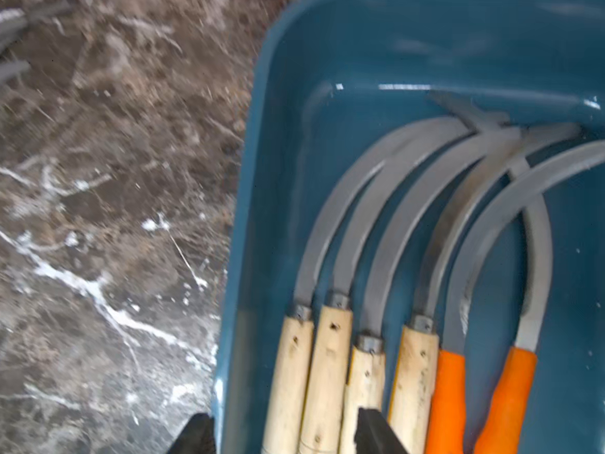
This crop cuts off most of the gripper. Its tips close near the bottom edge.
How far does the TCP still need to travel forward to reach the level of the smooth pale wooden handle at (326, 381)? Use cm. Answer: approx. 8.9 centimetres
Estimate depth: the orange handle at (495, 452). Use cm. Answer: approx. 20.4 centimetres
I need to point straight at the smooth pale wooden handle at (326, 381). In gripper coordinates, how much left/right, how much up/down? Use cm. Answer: right 2.4 centimetres, down 8.2 centimetres
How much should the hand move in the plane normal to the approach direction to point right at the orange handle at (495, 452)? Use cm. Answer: right 12.2 centimetres, down 11.1 centimetres
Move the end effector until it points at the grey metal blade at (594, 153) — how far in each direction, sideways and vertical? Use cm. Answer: right 18.5 centimetres, up 3.5 centimetres
